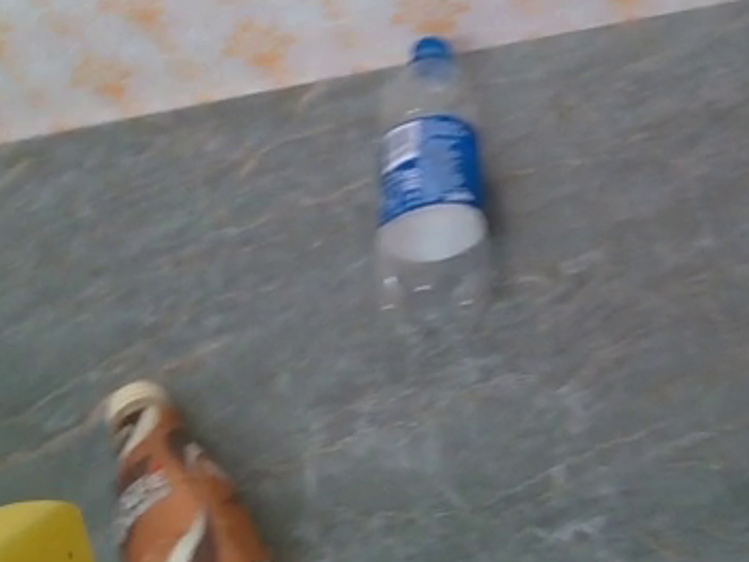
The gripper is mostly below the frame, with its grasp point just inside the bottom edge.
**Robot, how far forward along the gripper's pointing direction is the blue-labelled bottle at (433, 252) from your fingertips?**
About 34.9 cm

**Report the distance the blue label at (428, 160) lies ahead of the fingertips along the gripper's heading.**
About 39.5 cm

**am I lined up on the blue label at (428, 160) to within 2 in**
No

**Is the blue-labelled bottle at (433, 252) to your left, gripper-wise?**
Yes

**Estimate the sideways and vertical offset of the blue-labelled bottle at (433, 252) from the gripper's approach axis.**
Left: 3.8 cm and down: 14.5 cm

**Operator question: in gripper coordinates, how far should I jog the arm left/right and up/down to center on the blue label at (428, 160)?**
Left: 4.3 cm and down: 10.8 cm

